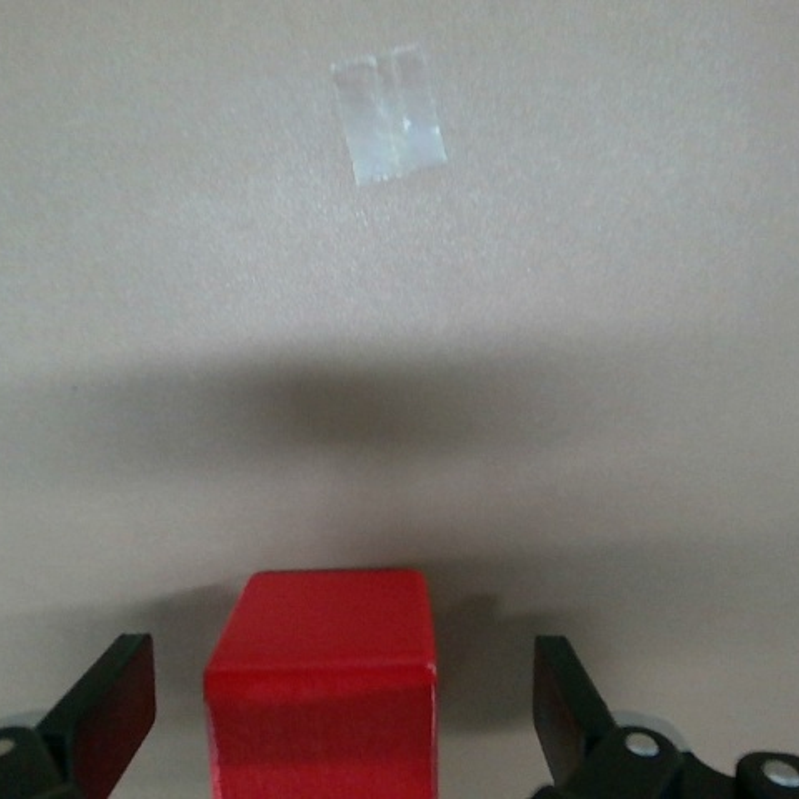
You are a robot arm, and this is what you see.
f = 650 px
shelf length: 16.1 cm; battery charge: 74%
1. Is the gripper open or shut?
Open
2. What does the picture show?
A red block sits between the open black jaws of a gripper on a plain pale surface, with a piece of clear tape stuck further away.
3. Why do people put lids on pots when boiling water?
A lid traps heat, so the water boils faster.
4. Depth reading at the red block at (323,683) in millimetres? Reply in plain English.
The red block at (323,683) appears at a camera distance of 133 millimeters.
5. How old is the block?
Can't tell from the photo.
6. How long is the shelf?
16.1 cm
